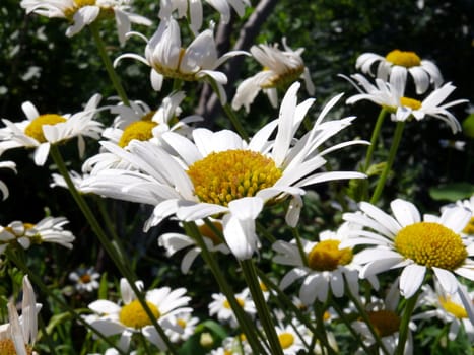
Prompt: Camera-wise, the yellow disc floret at 231,175 or point 309,267, which is closer?
Response: The yellow disc floret at 231,175.

Prompt: Let me know the depth of the daisy flower at 226,172.
Response: 24.5cm.

Prompt: Please tell me the depth of point 459,247 as seen from the camera.
Response: 28.0cm.

